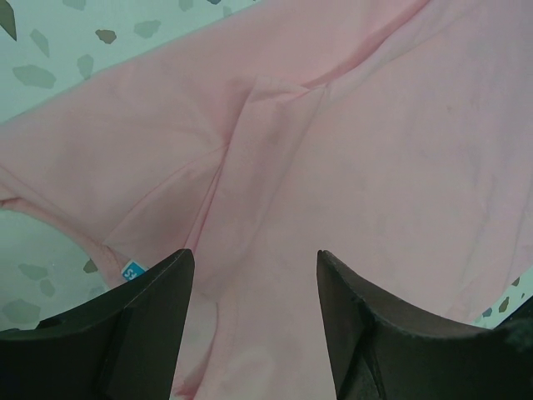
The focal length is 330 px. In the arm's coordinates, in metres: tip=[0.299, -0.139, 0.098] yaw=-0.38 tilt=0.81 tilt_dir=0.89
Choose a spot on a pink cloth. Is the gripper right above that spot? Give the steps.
Pink cloth: pixel (360, 129)
Where the gripper would land: (221, 227)
Gap right in the picture ≈ 0.113 m
Gap up in the picture ≈ 0.074 m
Picture right, in the arm's axes = (cos(yaw), sin(yaw)) = (cos(-0.38), sin(-0.38)) = (0.929, -0.371)
Picture up, in the arm's axes = (-sin(yaw), cos(yaw)) = (0.371, 0.929)
Move = gap right × picture right + gap up × picture up = 0.113 × (0.929, -0.371) + 0.074 × (0.371, 0.929) = (0.132, 0.027) m
New position = tip + move = (0.299, -0.139) + (0.132, 0.027) = (0.431, -0.112) m
Distance to move = √(0.132² + 0.027²) = 0.135 m
Lined up (within 0.02 m)? 0.135 ≥ 0.02, so no
